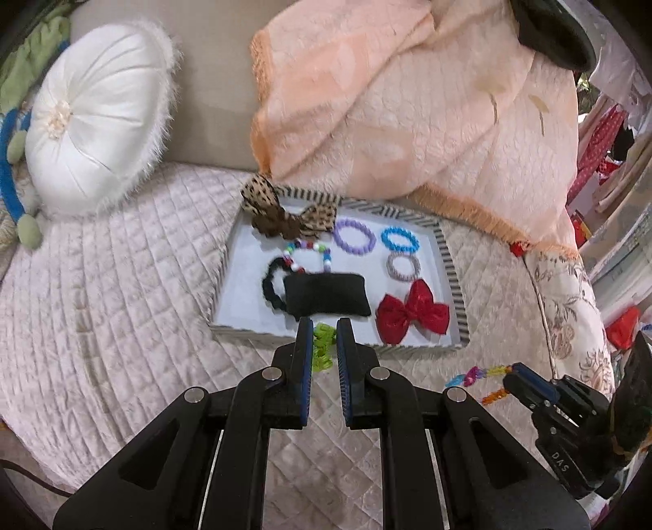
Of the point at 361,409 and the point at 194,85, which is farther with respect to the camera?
the point at 194,85

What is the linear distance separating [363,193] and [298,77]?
228mm

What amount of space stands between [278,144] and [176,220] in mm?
207

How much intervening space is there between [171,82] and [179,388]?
1.448ft

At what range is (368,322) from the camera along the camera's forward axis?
313 mm

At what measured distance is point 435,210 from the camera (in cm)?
45.0

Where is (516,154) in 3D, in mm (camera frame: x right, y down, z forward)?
(382, -223, 348)

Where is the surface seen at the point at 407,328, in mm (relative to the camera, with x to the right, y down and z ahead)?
(109, 79, 305)

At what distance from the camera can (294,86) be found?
0.30 metres

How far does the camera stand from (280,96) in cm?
30.3

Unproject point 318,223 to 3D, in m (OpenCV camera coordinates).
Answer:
(-0.006, -0.064, 0.361)

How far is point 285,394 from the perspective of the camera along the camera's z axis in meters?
0.07

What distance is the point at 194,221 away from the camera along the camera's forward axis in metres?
0.35

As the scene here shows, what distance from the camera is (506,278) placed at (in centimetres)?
43.9

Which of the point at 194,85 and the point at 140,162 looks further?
the point at 194,85

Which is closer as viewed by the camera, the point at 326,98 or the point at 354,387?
the point at 354,387

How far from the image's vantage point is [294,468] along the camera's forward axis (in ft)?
0.65

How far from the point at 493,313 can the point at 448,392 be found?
0.41 metres

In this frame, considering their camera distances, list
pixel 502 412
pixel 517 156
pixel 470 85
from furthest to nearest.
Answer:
pixel 517 156 → pixel 470 85 → pixel 502 412

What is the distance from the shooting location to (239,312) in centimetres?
28.2

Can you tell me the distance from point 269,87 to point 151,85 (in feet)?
0.63

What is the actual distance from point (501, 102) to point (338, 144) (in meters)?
0.32

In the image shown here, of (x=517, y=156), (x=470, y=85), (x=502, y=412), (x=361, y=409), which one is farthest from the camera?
(x=517, y=156)
